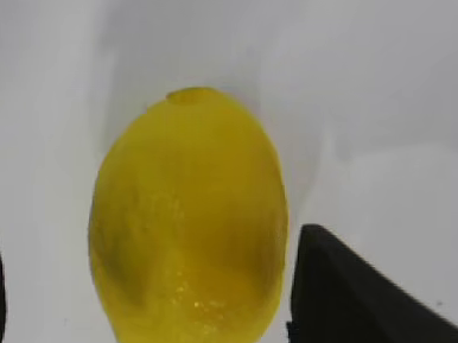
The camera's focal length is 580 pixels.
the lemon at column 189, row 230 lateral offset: Right by 1 centimetre
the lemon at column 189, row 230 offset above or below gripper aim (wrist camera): Up by 1 centimetre
